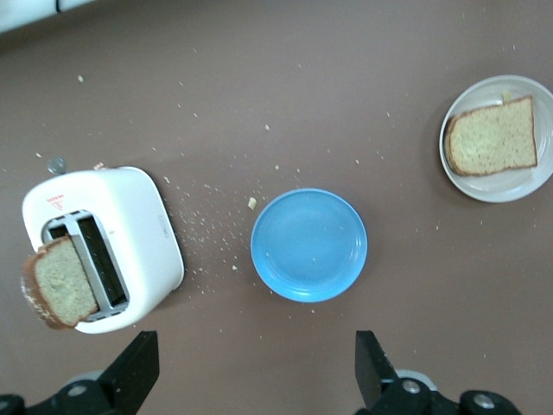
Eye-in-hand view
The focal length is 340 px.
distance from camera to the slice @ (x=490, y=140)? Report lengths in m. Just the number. 0.531
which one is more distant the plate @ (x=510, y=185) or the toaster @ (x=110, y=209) plate
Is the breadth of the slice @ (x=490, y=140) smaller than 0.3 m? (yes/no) Yes.
